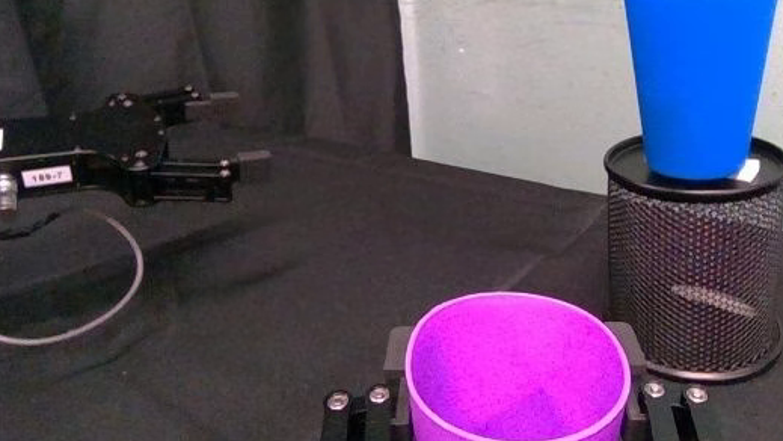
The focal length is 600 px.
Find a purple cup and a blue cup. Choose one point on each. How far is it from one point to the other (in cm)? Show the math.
Purple cup: at (519, 379), depth ~ 16.6 cm
Blue cup: at (697, 29), depth ~ 22.5 cm
Gap in the image plane ~ 13.2 cm
Depth gap = 22.5 - 16.6 = 5.9 cm
Straight-line distance = sqrt(gap in the image plane**2 + depth gap**2) = sqrt(13.2**2 + 5.9**2) = 14.5 cm
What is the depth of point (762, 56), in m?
0.238
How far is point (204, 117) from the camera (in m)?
0.394
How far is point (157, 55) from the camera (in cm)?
76.3
